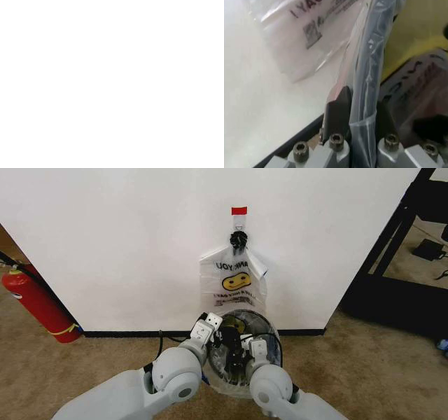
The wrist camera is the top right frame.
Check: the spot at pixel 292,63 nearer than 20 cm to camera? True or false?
false
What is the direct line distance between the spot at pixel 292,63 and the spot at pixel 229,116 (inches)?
7.0 in
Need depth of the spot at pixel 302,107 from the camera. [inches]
19.4 in
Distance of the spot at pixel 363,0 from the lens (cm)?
37.8 cm
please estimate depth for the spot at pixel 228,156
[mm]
458 mm
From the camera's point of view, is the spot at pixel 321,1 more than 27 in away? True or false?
false
